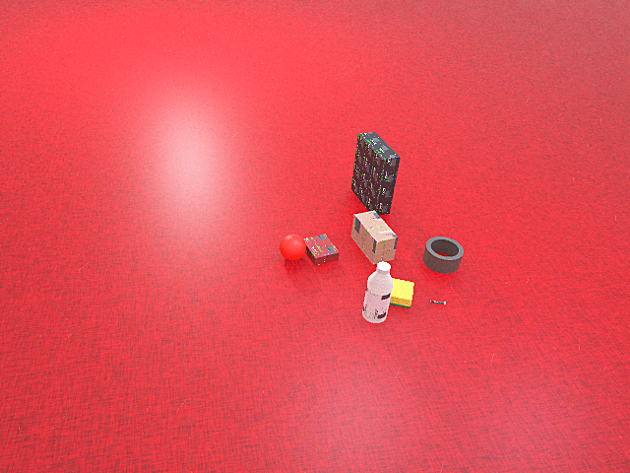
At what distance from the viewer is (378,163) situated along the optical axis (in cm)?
151.7

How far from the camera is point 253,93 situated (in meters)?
2.292

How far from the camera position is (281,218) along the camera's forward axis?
157.4cm

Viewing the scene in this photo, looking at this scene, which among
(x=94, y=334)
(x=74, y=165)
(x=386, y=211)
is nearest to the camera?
(x=94, y=334)

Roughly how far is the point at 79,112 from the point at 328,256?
124.2 centimetres

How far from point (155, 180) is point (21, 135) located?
0.578 meters

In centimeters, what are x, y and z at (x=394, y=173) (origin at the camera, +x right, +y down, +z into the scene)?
(23.1, -18.3, 154.1)

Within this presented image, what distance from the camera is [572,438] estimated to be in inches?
41.43

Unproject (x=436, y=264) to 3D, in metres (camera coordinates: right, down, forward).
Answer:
(0.326, 0.075, 1.414)

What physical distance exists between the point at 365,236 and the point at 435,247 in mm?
207

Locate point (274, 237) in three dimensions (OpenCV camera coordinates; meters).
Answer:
(-0.116, 0.004, 1.496)

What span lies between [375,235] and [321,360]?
1.304 feet

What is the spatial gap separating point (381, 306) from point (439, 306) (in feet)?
0.599

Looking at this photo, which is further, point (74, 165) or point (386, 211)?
point (74, 165)

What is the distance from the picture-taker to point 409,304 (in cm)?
129.8

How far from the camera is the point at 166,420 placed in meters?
1.021

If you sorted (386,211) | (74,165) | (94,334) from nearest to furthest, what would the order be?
1. (94,334)
2. (386,211)
3. (74,165)

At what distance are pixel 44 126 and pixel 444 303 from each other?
5.070 feet

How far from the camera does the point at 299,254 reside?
4.566ft

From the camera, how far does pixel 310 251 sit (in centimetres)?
141.7

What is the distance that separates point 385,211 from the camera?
1.619 m

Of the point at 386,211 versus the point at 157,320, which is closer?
the point at 157,320
